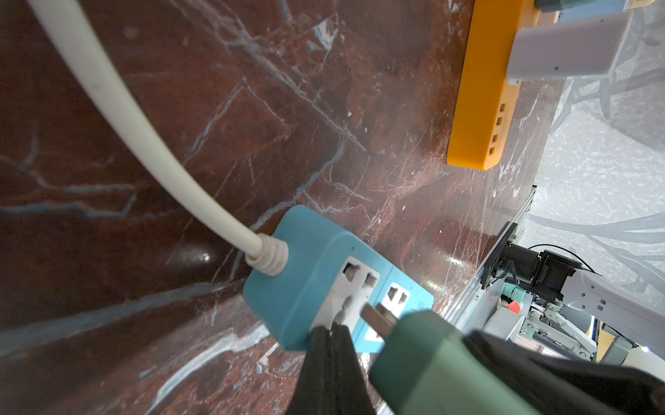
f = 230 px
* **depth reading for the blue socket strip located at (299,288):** 3 inches
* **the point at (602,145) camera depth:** 23 inches
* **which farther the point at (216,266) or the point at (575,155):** the point at (575,155)
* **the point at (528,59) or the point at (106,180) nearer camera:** the point at (106,180)
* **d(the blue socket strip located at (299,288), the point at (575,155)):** 34 inches
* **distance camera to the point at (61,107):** 2 inches
